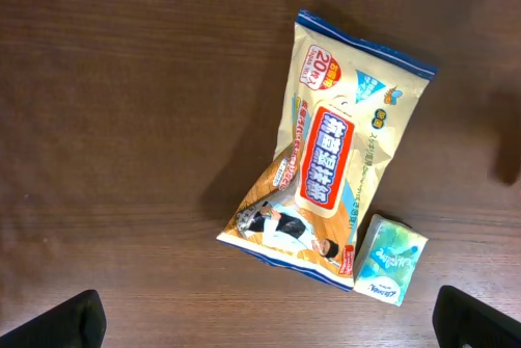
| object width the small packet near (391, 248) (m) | 0.055 |
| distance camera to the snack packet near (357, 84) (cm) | 30.0 |
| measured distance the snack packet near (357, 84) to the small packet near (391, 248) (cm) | 15.4 |
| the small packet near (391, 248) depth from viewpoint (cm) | 31.6 |
